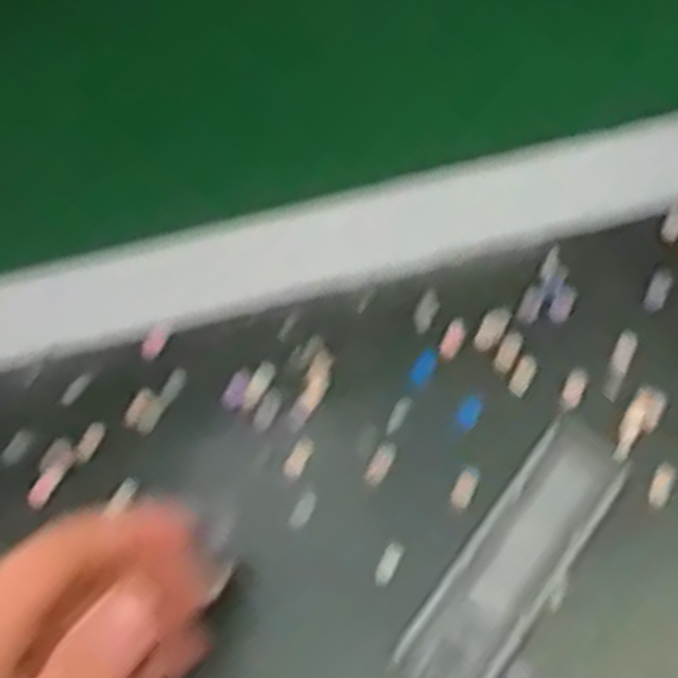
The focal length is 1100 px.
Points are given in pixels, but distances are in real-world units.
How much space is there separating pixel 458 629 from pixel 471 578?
1.8 cm

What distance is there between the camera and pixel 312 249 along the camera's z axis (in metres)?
0.479

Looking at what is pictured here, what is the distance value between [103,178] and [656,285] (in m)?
0.349

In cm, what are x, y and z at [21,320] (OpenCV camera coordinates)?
(-13.4, -0.9, 48.7)

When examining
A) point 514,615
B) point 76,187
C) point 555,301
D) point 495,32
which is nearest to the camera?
point 514,615

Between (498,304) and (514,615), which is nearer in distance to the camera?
(514,615)

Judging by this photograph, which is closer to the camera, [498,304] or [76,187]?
[498,304]

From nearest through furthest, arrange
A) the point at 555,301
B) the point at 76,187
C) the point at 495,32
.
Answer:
1. the point at 555,301
2. the point at 495,32
3. the point at 76,187

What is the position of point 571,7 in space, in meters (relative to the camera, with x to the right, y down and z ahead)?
(0.111, -0.159, 0.509)

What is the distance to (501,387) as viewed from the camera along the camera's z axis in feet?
1.489

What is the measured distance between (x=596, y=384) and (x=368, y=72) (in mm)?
204

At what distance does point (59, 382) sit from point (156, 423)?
0.045 metres

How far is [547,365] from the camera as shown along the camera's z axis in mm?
454

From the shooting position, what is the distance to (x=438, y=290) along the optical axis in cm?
46.9

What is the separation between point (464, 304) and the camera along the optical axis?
466 mm

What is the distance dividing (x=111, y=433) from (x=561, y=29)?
277mm

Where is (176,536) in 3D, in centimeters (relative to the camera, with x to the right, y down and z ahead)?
(-5.5, 6.7, 40.1)

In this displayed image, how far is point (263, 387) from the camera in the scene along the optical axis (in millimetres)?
466

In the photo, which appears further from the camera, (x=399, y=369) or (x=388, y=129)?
(x=388, y=129)

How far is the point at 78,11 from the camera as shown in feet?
1.989

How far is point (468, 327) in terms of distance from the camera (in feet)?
1.520

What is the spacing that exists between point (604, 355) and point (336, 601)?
0.469 ft

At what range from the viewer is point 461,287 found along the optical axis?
468 mm
